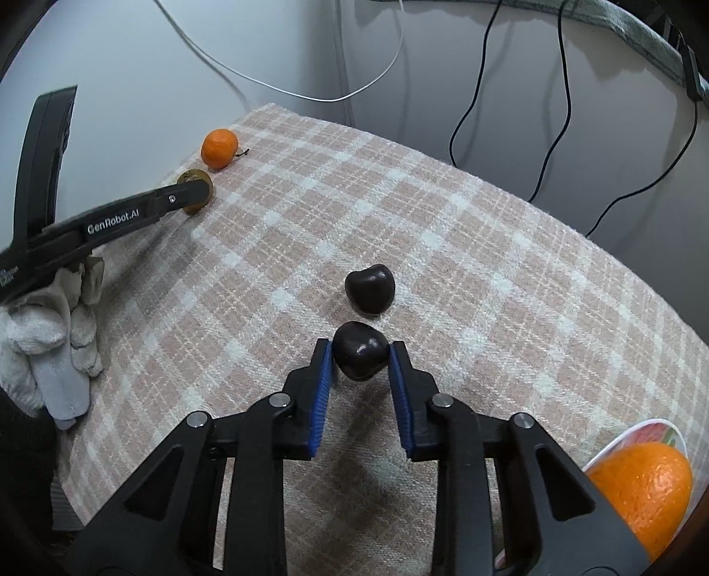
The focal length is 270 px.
(1) For the dark plum-like fruit, is its width over 5 cm?
Solution: no
(2) Which has the larger depth value, the dark plum-like fruit or the small orange?
Solution: the small orange
